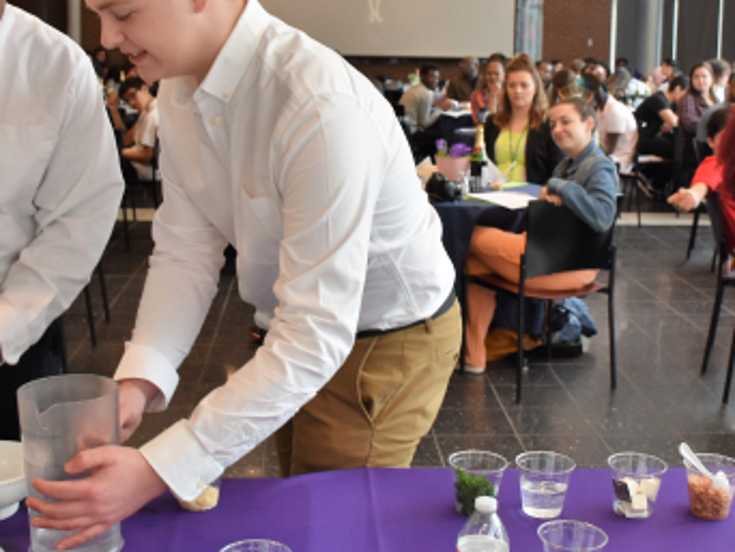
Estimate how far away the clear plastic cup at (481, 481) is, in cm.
142.9
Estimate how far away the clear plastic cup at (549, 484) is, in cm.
141.6
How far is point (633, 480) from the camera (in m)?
1.449
